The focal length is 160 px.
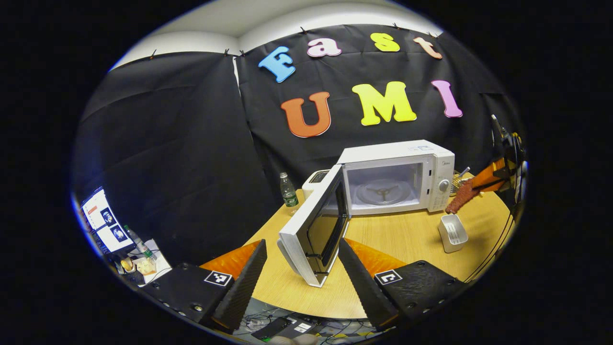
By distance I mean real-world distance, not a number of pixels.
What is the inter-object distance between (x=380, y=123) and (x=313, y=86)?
0.468m

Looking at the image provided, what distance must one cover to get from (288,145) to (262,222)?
60.6 cm

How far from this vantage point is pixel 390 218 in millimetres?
461

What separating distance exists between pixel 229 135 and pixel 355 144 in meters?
0.740

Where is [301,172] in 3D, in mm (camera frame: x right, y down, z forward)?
(-16, -10, 955)

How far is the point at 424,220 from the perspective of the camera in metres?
0.380

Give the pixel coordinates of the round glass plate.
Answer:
[383, 191]

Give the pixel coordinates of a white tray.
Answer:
(452,232)

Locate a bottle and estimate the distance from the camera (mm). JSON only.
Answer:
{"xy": [289, 190], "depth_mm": 614}

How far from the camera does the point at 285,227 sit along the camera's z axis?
0.216 m

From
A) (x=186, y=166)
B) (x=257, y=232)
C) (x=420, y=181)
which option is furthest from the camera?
(x=186, y=166)

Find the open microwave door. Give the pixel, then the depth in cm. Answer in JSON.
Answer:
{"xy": [313, 230], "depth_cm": 25.6}

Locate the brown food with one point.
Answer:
(460,196)

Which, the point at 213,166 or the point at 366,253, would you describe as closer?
the point at 366,253

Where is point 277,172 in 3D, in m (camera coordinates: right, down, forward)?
(-0.180, -0.011, 1.009)

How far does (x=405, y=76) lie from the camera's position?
1.934 feet

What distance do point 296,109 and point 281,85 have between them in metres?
0.232

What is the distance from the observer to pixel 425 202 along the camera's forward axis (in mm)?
410

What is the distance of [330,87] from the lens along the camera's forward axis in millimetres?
769

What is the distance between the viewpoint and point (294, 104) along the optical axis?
847mm

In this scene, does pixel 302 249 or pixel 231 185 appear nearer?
pixel 302 249

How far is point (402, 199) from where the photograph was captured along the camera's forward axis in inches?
19.05
